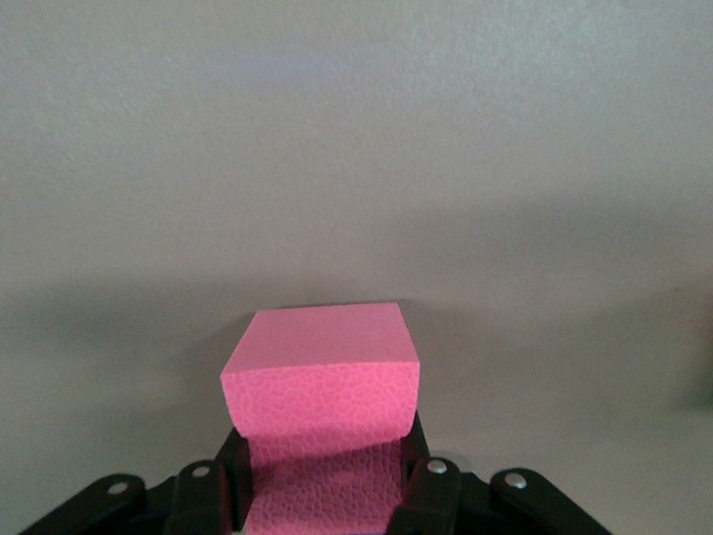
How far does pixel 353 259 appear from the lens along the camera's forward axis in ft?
0.62

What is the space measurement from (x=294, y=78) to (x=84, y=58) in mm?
81

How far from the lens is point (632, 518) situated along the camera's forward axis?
0.750 feet

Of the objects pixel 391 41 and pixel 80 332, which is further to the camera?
pixel 80 332

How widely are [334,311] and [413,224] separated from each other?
51mm

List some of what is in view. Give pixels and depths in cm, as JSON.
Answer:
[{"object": "pink block", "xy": [320, 373], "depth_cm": 12.4}]

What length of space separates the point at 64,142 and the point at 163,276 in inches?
2.59

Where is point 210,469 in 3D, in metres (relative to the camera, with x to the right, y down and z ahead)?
(-0.040, 0.053, 0.114)

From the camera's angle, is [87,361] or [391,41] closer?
[391,41]

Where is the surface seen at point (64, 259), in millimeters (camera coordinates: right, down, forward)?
(-126, -4, 182)

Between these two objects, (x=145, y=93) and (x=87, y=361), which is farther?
(x=87, y=361)

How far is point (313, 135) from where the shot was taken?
176 mm

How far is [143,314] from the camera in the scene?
190 mm

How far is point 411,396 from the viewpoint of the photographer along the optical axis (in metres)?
0.13

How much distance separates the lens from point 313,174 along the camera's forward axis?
180mm

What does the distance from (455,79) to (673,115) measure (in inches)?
3.80

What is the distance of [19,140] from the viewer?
0.17 meters

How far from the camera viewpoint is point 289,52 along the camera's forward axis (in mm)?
168
